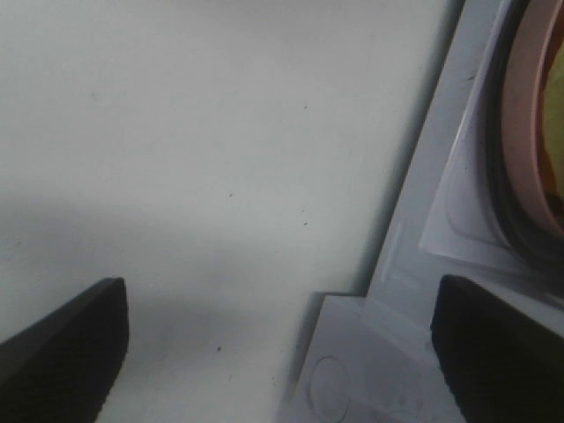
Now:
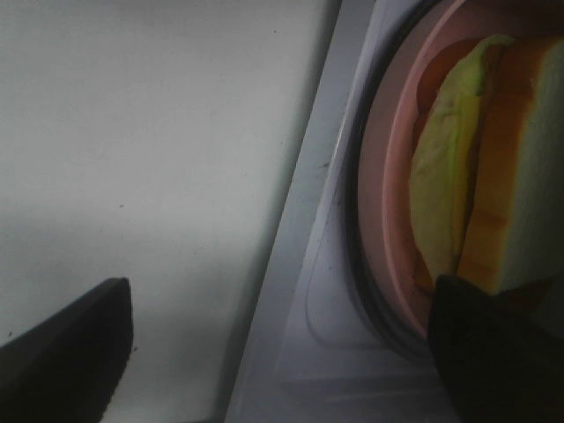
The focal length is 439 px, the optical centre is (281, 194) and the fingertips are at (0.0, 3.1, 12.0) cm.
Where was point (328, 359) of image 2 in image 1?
[459, 244]
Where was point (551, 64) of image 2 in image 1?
out of view
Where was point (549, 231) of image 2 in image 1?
out of view
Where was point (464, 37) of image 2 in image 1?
out of view
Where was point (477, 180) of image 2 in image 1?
out of view
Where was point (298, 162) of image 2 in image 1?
[439, 81]
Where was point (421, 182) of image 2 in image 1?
[555, 93]
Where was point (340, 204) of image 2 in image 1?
[479, 114]
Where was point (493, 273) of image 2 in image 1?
out of view
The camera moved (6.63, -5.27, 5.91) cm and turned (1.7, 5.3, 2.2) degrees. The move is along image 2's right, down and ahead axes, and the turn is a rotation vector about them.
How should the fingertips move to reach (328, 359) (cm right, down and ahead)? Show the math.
Match in image 1: (459, 244)
Lens distortion: small
With the camera's turn undone = (459, 244) rotated by (-1.7, -5.3, -2.2) degrees = (416, 249)
Disparity in y = 249 - 359 = -110 px
Pixels from centre = 249 - 194 = 55 px
Depth = (focal length * move down - pixels from centre * move ahead) / disparity = (439 * (-5.27) - 55 * 5.91) / (-110) = (-2313.53 - 325.05) / (-110) = -2638.58 / (-110) = 24.0 cm
Right of the camera = (x - centre x) * depth / focal length = (328 - 281) * 24.0 / 439 = 2.6 cm
Down from the camera = (y - centre y) * depth / focal length = (359 - 194) * 24.0 / 439 = 9.0 cm
From the fingertips = (right, down, depth) - fingertips = (2.6, 9.0, 24.0) - (0.0, 3.1, 12.0) = (2.6, 5.9, 12.0) cm
Would closing now pinch that exact spot? no
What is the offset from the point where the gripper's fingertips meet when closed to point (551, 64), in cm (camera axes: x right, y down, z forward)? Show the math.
Match in image 1: out of view, so can't triangulate
Depth: about 22.5 cm
Right of the camera: about 13.6 cm
Down from the camera: about -6.6 cm
From the fingertips = (right, down, depth) - fingertips = (13.6, -6.6, 22.5) - (0.0, 3.1, 12.0) = (13.6, -9.7, 10.5) cm
Would closing now pinch that exact spot? no
